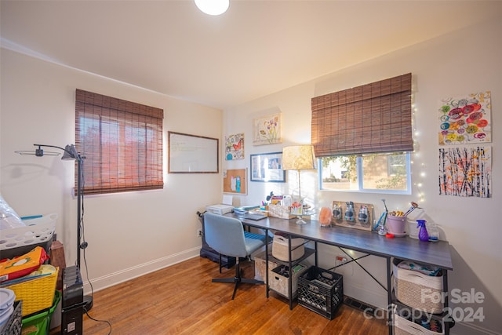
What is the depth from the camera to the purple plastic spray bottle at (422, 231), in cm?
164.7
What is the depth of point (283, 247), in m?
2.02
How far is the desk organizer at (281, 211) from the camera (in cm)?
243.9
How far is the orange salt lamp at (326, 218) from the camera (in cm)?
207.2
